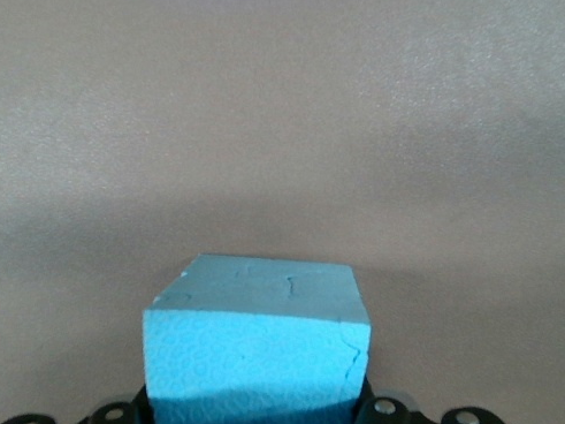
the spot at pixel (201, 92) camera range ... 16.5 cm
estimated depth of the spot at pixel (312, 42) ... 16.1 cm
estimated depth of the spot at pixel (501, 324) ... 17.1 cm
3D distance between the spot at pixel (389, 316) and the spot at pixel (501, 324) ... 4.3 cm
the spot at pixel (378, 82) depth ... 16.2 cm
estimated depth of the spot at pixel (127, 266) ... 17.6 cm
